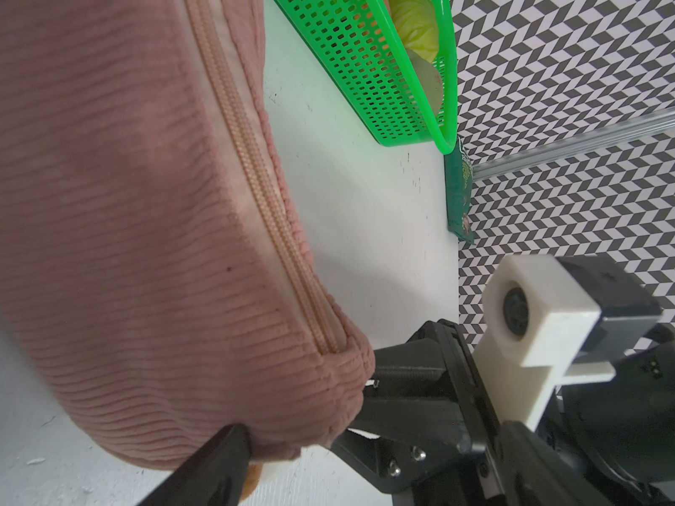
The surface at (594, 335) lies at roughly 9.8 cm from the camera.
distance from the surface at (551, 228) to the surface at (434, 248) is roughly 37.3 cm
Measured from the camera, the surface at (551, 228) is 73.4 cm away.
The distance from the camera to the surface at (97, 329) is 10.8 cm.
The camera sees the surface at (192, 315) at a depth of 9.5 cm.
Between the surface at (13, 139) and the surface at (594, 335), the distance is 20.2 cm.
